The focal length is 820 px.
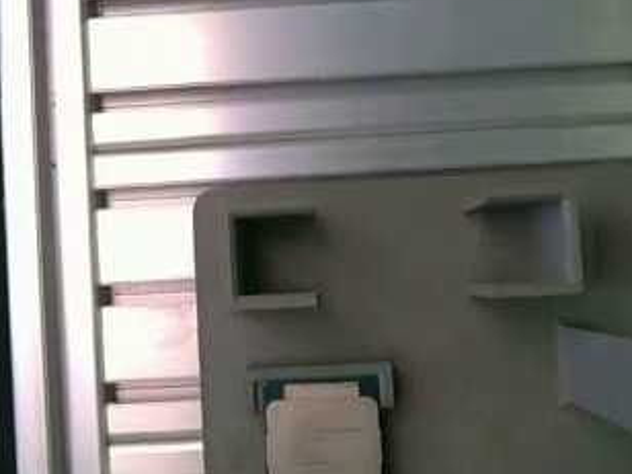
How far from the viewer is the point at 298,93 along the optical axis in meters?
0.336

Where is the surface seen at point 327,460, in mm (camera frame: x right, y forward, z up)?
(4, 307, -84)

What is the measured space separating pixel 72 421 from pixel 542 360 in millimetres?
191

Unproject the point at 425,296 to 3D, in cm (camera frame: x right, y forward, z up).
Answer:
(4.3, 32.6, -2.4)

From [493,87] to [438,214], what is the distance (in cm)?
5.8

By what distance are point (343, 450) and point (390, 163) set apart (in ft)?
0.379

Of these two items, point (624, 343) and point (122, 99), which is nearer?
point (624, 343)

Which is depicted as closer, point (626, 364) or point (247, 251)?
point (626, 364)

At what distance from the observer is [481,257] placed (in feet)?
1.072

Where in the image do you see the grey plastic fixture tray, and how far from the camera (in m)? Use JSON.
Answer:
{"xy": [487, 392], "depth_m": 0.325}

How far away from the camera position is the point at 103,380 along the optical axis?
0.331 metres

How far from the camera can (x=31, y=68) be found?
33.1 cm

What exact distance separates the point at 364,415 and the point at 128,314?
0.340 feet

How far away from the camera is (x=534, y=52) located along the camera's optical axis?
33.7cm

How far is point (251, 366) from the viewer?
0.323 m

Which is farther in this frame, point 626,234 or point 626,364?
point 626,234

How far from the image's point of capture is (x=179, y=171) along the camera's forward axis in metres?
0.333

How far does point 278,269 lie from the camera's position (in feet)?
1.069
